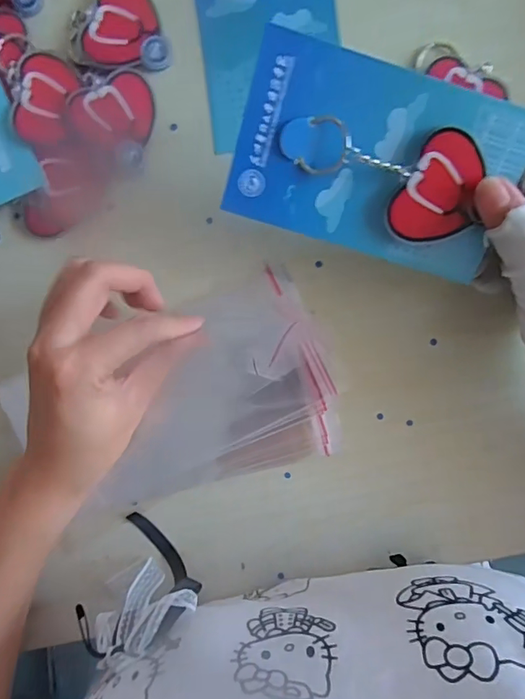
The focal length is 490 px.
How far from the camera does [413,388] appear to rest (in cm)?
30.6

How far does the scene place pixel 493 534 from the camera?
30.9cm

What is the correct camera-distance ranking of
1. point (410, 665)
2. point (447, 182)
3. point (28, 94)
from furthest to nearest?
point (28, 94), point (447, 182), point (410, 665)

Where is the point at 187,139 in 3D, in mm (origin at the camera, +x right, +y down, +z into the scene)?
(-46, -125, 302)

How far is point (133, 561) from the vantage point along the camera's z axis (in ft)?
1.01

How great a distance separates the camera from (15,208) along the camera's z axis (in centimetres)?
29.9

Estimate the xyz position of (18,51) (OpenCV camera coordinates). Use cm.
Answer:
(-14.0, -16.9, 28.6)

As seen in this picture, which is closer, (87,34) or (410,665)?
(410,665)

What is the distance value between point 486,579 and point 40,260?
30.7cm

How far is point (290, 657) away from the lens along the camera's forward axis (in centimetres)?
20.4

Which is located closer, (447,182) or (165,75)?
(447,182)

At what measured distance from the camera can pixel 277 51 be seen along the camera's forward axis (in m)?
0.23

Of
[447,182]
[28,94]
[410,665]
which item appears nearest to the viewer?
[410,665]

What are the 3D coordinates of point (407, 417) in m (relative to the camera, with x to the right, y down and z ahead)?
(0.090, 0.044, 0.306)

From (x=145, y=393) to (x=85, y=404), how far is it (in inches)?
1.58

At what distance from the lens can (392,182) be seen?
244 millimetres

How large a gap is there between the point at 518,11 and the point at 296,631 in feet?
1.17

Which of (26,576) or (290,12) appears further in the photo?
(290,12)

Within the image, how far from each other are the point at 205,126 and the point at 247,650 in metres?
0.29

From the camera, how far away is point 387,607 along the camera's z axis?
22.0 centimetres

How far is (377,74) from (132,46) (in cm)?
15.1

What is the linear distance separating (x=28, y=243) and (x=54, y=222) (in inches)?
0.85

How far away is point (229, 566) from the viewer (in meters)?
0.31
